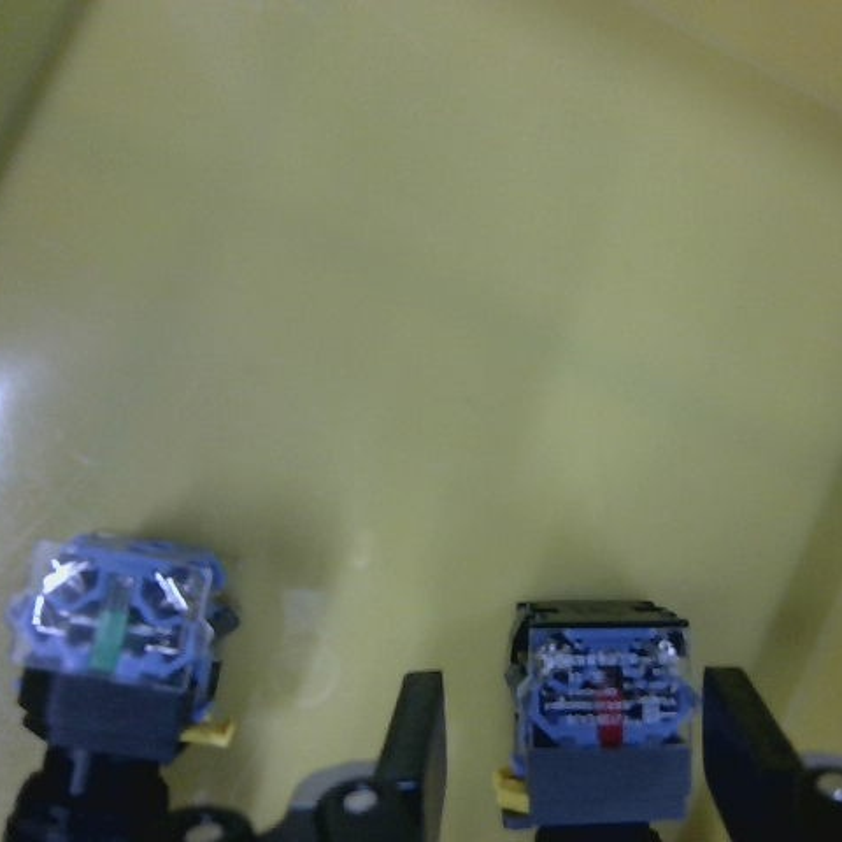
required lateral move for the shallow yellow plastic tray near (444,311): left
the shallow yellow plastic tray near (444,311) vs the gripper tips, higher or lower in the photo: higher
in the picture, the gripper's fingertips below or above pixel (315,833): above
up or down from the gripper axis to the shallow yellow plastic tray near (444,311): up
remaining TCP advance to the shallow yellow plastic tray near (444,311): 3.6 cm
